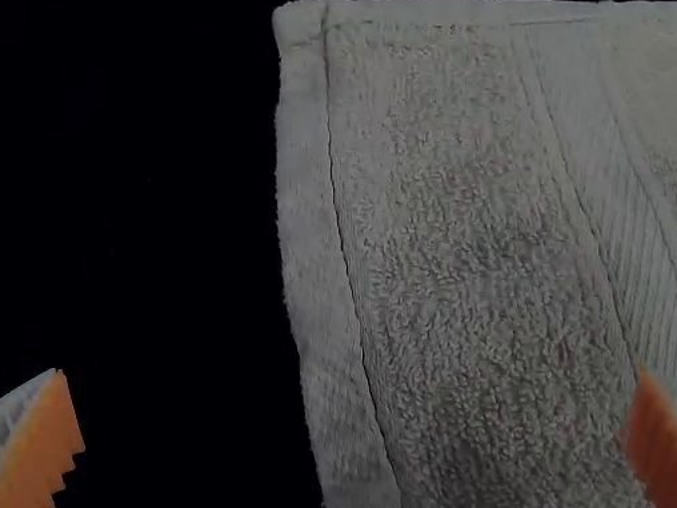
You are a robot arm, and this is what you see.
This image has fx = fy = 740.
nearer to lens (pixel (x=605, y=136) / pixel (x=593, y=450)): pixel (x=593, y=450)
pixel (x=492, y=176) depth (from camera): 16.1 centimeters
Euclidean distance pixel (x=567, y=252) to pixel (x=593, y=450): 4.4 centimeters
